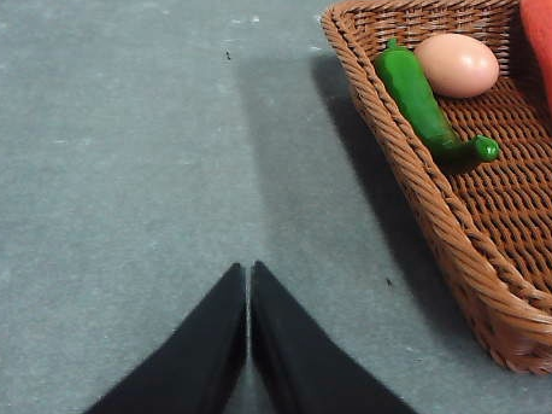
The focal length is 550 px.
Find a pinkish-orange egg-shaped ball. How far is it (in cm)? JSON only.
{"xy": [457, 64], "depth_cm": 36.6}
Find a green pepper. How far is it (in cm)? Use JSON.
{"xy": [421, 100], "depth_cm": 33.5}
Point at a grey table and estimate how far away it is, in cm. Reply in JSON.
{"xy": [72, 158], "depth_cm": 34.1}
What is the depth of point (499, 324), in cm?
19.1
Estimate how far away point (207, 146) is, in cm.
35.7
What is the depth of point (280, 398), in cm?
8.2
